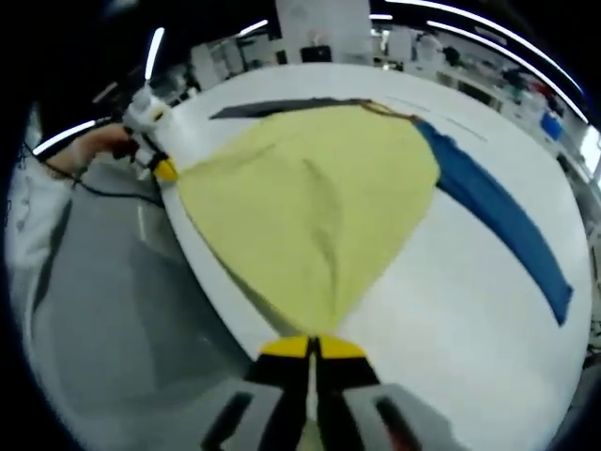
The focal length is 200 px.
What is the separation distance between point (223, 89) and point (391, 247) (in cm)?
124.3

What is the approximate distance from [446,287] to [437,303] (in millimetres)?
18

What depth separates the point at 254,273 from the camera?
17.1 centimetres

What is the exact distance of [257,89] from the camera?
59.4 centimetres

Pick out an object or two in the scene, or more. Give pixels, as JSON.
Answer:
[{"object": "grey floor", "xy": [122, 310]}, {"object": "long blue strip", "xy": [498, 211]}]

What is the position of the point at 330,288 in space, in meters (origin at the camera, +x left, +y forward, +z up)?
(-0.016, 0.153, -0.036)

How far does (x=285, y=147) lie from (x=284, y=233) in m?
0.16

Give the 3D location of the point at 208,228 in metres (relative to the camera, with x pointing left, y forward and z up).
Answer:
(0.120, 0.210, 0.017)

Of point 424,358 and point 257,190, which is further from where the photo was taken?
point 257,190

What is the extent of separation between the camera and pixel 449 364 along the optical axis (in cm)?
10.6

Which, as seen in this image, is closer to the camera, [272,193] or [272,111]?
[272,193]

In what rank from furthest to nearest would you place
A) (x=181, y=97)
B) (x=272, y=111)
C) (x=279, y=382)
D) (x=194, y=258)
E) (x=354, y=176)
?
(x=181, y=97) → (x=272, y=111) → (x=354, y=176) → (x=194, y=258) → (x=279, y=382)

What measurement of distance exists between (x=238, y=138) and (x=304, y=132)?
0.443ft

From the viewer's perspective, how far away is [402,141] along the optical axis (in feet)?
0.84

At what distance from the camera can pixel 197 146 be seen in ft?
1.18

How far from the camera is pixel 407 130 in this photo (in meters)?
0.28

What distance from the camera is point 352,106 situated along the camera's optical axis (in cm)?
35.0

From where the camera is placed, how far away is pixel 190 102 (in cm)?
86.7
